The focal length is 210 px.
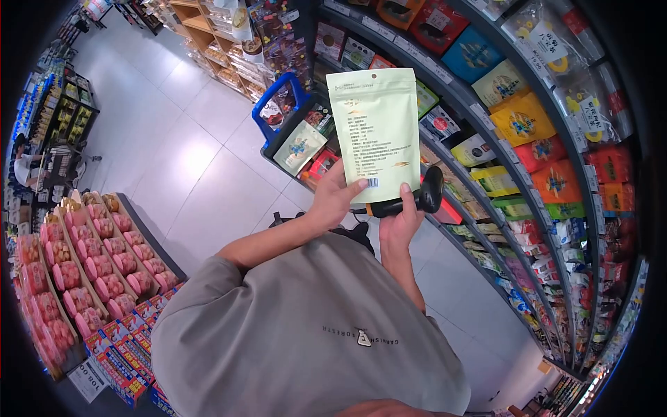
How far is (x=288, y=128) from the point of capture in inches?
34.56

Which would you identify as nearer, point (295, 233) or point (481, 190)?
point (295, 233)

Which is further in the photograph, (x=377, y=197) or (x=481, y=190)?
(x=481, y=190)

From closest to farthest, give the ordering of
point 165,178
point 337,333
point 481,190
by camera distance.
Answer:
point 337,333 < point 481,190 < point 165,178

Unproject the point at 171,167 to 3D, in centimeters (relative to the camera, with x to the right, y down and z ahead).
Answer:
(-124.5, -33.3, 133.7)

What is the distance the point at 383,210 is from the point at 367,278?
0.424 feet

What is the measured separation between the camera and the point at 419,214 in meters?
0.374

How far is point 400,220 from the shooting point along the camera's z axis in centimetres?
36.4

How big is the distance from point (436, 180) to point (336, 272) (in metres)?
0.254

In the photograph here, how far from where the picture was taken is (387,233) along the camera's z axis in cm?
38.7

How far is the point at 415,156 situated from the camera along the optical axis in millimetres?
351

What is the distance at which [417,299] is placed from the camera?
41.4cm

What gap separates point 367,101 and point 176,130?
174.3cm

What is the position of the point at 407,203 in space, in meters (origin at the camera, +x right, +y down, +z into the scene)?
(0.140, -0.009, 0.358)

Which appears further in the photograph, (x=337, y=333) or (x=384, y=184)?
(x=384, y=184)

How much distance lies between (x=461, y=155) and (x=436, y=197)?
537 mm

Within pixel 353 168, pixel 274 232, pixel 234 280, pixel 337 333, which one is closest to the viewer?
pixel 337 333

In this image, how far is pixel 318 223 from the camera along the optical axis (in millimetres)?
353

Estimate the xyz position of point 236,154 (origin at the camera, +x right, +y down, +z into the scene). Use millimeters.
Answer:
(-661, -397, 1401)

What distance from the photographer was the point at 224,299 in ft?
0.725

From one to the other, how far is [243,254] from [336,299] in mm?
200

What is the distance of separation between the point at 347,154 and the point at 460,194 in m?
0.940

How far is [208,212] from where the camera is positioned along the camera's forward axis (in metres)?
1.386
